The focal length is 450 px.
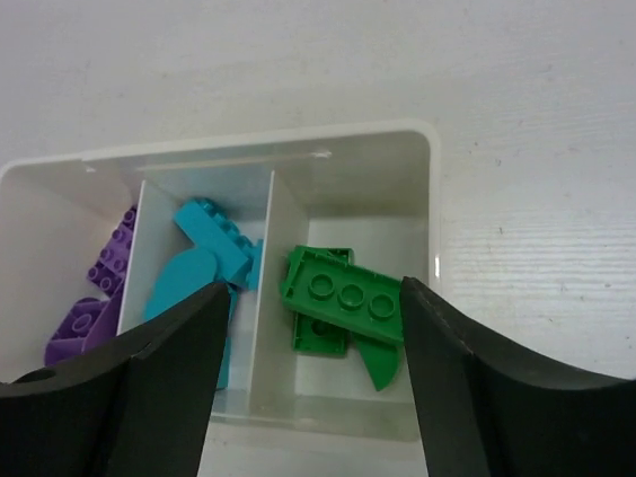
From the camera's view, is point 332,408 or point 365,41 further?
point 365,41

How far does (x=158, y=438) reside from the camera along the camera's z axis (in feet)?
0.304

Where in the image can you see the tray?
(429, 184)

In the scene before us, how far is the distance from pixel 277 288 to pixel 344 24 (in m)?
0.217

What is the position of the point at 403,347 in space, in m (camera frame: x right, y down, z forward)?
(0.046, 0.059, 0.239)

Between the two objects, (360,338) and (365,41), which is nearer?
(360,338)

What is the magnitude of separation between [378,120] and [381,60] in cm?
4.8

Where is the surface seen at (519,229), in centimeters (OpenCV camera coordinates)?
(12.0, -0.5, 26.2)

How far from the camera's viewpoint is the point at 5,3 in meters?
0.482

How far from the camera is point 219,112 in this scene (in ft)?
1.159

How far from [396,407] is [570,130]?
19.7cm

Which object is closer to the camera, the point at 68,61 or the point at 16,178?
the point at 16,178

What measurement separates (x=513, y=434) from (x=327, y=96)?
29.7 cm

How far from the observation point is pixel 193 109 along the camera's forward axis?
0.362 m

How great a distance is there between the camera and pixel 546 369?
2.93 inches

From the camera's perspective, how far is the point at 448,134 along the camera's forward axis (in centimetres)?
29.0

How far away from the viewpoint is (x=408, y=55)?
0.314 metres

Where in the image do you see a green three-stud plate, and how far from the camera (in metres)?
(344, 294), 0.230 metres

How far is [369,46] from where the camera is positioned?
326mm
